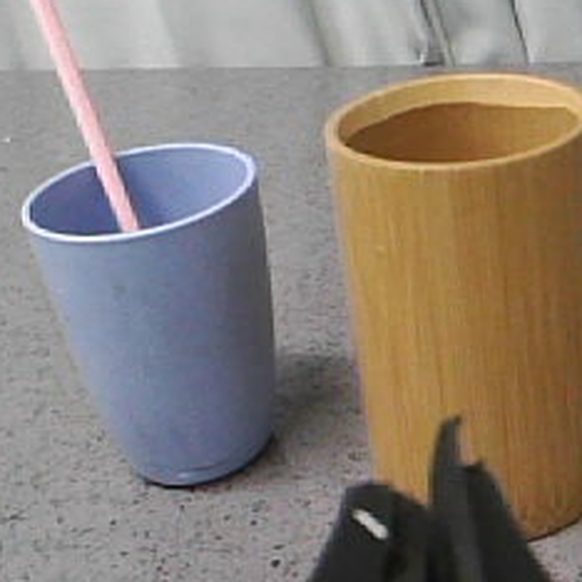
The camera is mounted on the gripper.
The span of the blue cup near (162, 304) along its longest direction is 0.12 m.
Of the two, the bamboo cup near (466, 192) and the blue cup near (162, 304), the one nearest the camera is the bamboo cup.
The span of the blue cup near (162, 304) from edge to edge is 0.07 m.
